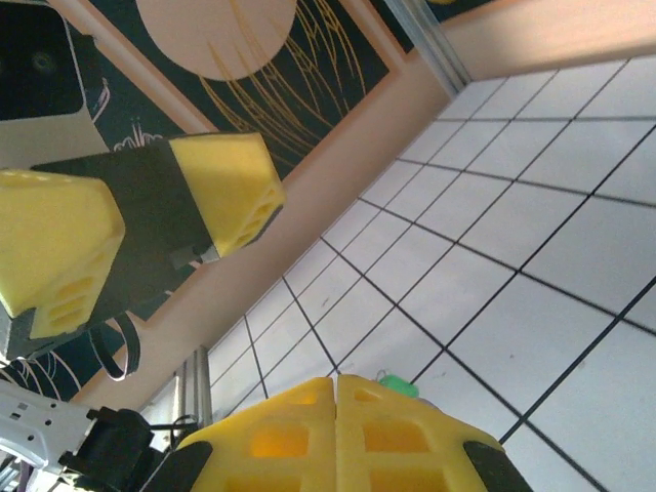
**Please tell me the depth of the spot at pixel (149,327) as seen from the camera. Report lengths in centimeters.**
About 75.5 centimeters.

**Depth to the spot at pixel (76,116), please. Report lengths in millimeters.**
About 175 millimeters.

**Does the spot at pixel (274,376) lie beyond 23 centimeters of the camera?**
Yep.

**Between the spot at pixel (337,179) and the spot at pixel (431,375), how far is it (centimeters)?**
About 48.8 centimeters.

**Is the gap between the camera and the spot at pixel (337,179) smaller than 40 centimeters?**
Nope.

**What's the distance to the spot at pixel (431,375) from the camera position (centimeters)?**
About 36.8 centimeters.

